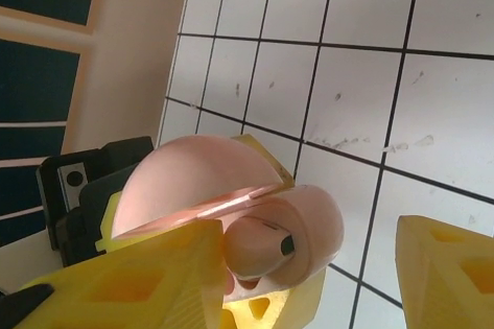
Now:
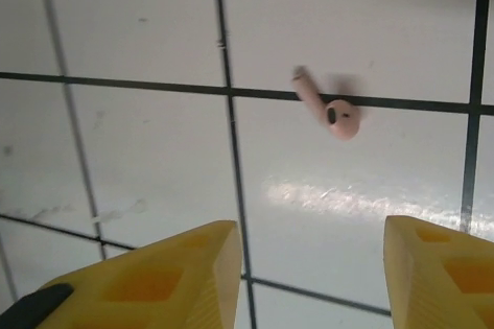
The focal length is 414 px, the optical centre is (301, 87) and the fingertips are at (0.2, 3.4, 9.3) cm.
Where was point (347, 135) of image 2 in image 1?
out of view
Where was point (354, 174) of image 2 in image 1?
out of view
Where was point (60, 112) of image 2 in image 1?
[392, 72]
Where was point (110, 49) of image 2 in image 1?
[446, 32]
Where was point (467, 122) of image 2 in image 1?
out of view
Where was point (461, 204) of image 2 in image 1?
out of view
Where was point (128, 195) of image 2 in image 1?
[421, 132]
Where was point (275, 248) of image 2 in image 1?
out of view
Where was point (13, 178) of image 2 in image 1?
[331, 116]
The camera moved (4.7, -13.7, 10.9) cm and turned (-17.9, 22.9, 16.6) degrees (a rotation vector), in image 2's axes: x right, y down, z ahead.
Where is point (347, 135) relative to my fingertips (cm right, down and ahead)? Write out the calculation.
Match in image 1: out of view, so can't triangulate
Estimated depth ~ 15.4 cm
Right of the camera = (x - centre x) * depth / focal length = (347 - 301) * 15.4 / 414 = 1.7 cm
Down from the camera = (y - centre y) * depth / focal length = (135 - 87) * 15.4 / 414 = 1.8 cm
Offset = (right, down, depth) - fingertips = (1.7, 1.8, 15.4) - (0.2, 3.4, 9.3) = (1.5, -1.6, 6.1) cm
Between the fingers? no
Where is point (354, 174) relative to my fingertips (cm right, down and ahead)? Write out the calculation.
Match in image 1: out of view, so can't triangulate
Estimated depth ~ 17.1 cm
Right of the camera = (x - centre x) * depth / focal length = (354 - 301) * 17.1 / 414 = 2.2 cm
Down from the camera = (y - centre y) * depth / focal length = (174 - 87) * 17.1 / 414 = 3.6 cm
Offset = (right, down, depth) - fingertips = (2.2, 3.6, 17.1) - (0.2, 3.4, 9.3) = (2.0, 0.2, 7.8) cm
Between the fingers? no
